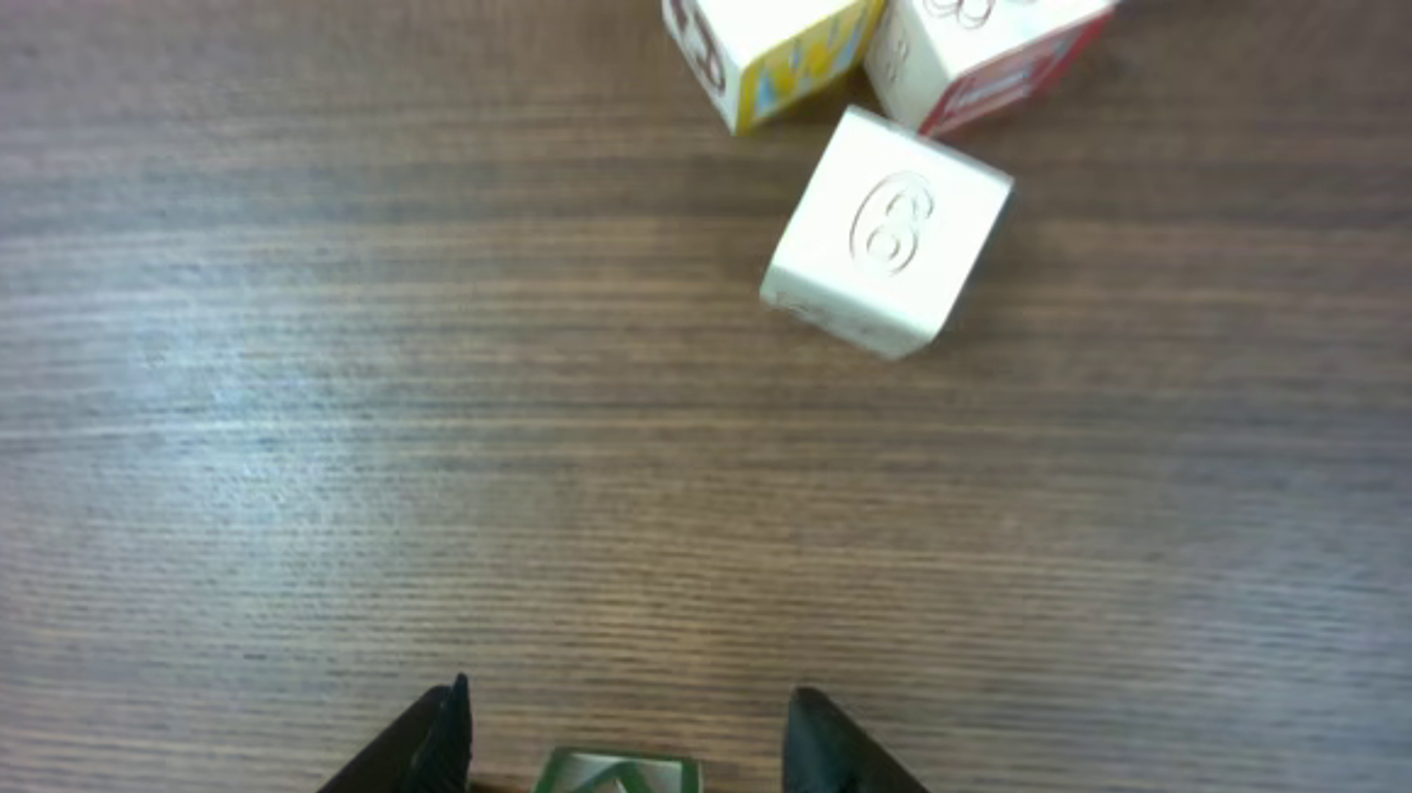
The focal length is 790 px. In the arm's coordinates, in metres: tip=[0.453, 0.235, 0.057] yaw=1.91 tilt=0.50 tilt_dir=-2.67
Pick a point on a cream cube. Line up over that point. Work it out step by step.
Cream cube: at (965, 57)
Where the gripper would land: (648, 630)
Gap right in the picture ≈ 0.054 m
Gap up in the picture ≈ 0.102 m
Picture right, in the arm's axes = (cos(yaw), sin(yaw)) = (cos(1.91), sin(1.91)) = (-0.333, 0.943)
Picture up, in the arm's axes = (-sin(yaw), cos(yaw)) = (-0.943, -0.333)
Move = gap right × picture right + gap up × picture up = 0.054 × (-0.333, 0.943) + 0.102 × (-0.943, -0.333) = (-0.114, 0.017) m
Target = tip + move = (0.453, 0.235) + (-0.114, 0.017) = (0.339, 0.252) m
Length of the move = √((-0.114)² + 0.017²) = 0.115 m
Lined up already (within 0.02 m)? 0.115 ≥ 0.02, so no
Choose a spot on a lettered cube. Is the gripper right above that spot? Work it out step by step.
Lettered cube: at (765, 47)
Where the gripper would land: (648, 630)
Gap right in the picture ≈ 0.021 m
Gap up in the picture ≈ 0.106 m
Picture right, in the arm's axes = (cos(yaw), sin(yaw)) = (cos(1.91), sin(1.91)) = (-0.333, 0.943)
Picture up, in the arm's axes = (-sin(yaw), cos(yaw)) = (-0.943, -0.333)
Move = gap right × picture right + gap up × picture up = 0.021 × (-0.333, 0.943) + 0.106 × (-0.943, -0.333) = (-0.107, -0.015) m
Target = tip + move = (0.453, 0.235) + (-0.107, -0.015) = (0.346, 0.220) m
Length of the move = √((-0.107)² + (-0.015)²) = 0.108 m
Lined up (within 0.02 m)? 0.108 ≥ 0.02, so no
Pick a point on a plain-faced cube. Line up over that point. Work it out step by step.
Plain-faced cube: at (901, 203)
Where the gripper would land: (648, 630)
Gap right in the picture ≈ 0.043 m
Gap up in the picture ≈ 0.077 m
Picture right, in the arm's axes = (cos(yaw), sin(yaw)) = (cos(1.91), sin(1.91)) = (-0.333, 0.943)
Picture up, in the arm's axes = (-sin(yaw), cos(yaw)) = (-0.943, -0.333)
Move = gap right × picture right + gap up × picture up = 0.043 × (-0.333, 0.943) + 0.077 × (-0.943, -0.333) = (-0.087, 0.015) m
Target = tip + move = (0.453, 0.235) + (-0.087, 0.015) = (0.366, 0.250) m
Length of the move = √((-0.087)² + 0.015²) = 0.088 m
Lined up already (within 0.02 m)? 0.088 ≥ 0.02, so no
